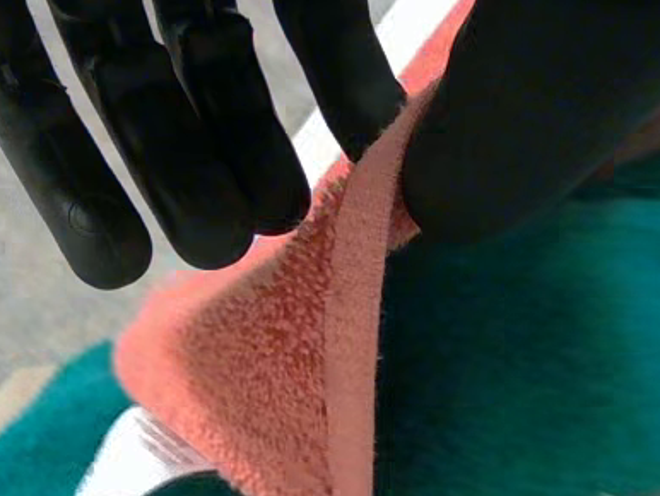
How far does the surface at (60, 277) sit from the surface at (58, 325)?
44 mm

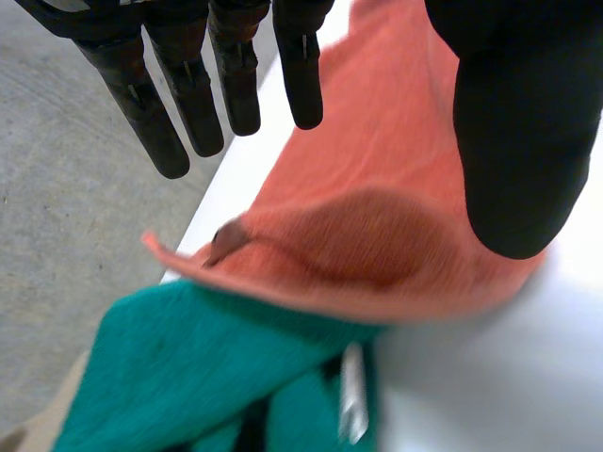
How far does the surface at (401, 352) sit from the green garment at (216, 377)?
110 mm

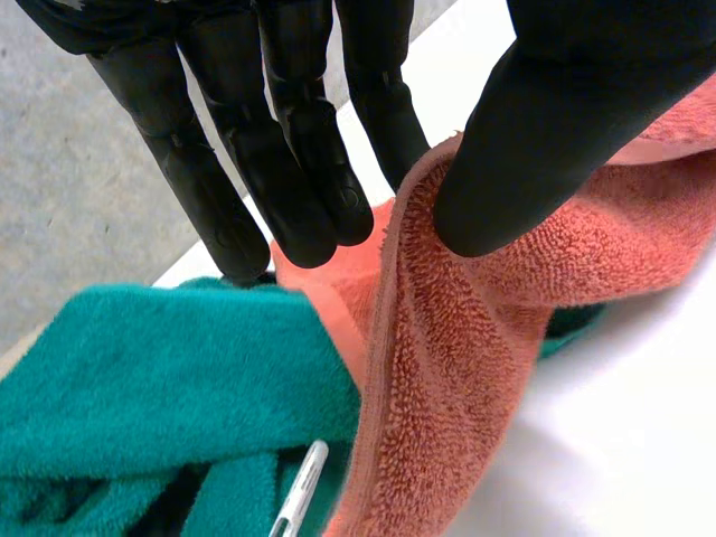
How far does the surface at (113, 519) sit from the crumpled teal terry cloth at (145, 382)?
66 mm

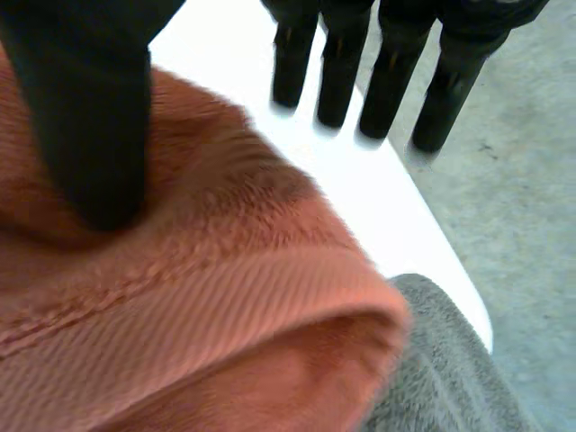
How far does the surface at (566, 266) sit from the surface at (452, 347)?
347 mm

